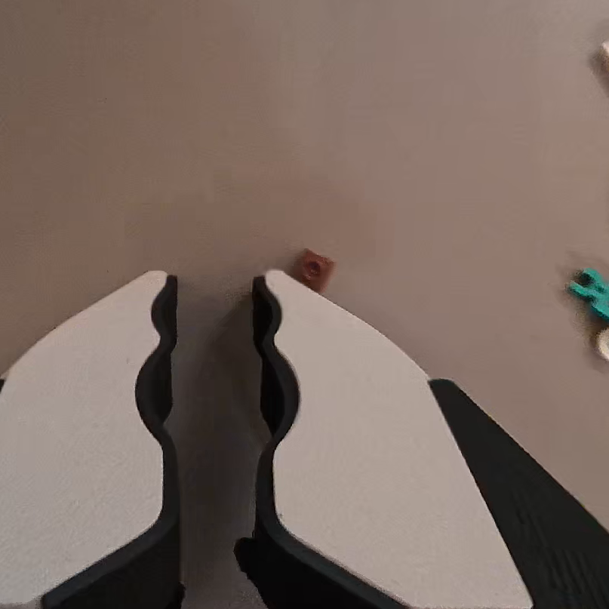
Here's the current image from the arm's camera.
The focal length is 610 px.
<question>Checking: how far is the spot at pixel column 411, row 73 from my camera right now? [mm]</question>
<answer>Around 151 millimeters.</answer>
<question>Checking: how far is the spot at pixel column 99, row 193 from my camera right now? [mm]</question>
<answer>Around 150 millimeters.</answer>
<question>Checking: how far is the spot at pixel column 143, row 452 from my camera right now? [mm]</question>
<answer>Around 77 millimeters.</answer>
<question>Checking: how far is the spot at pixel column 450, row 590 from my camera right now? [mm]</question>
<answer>Around 67 millimeters.</answer>
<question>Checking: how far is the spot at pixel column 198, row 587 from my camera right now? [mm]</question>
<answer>Around 149 millimeters.</answer>
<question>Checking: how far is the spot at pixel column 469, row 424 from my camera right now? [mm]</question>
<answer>Around 89 millimeters.</answer>
